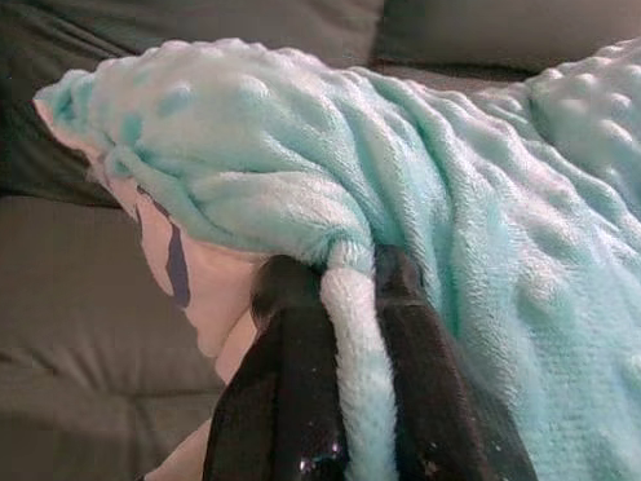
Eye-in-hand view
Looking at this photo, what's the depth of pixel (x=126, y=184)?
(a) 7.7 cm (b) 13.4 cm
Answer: b
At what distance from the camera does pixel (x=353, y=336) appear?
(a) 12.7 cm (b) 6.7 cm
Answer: b
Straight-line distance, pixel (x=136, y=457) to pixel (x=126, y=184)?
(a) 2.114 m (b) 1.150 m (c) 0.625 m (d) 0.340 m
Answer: d
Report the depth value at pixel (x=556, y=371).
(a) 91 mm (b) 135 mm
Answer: a
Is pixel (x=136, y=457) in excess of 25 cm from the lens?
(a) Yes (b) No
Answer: a
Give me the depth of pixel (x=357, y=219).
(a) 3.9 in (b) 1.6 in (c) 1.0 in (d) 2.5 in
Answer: a
